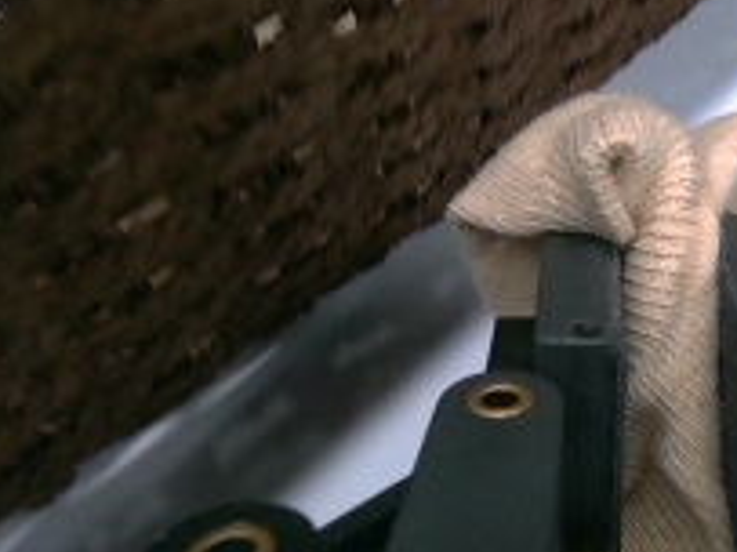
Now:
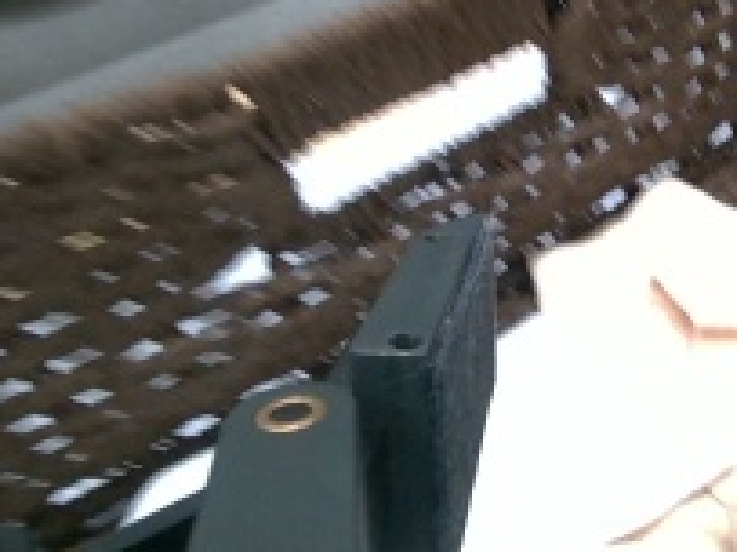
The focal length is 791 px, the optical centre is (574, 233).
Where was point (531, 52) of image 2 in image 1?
out of view
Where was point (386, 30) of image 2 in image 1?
out of view
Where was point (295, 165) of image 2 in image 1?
out of view
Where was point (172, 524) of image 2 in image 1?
on the gripper
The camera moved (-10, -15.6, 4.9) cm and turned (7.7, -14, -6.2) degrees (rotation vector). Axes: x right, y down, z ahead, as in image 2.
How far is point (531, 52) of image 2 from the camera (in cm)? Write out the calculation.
In image 1: out of view, so can't triangulate
Depth by eye ≈ 21.5 cm
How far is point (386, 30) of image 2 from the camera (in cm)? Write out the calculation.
In image 1: out of view, so can't triangulate
Depth by eye ≈ 18.4 cm
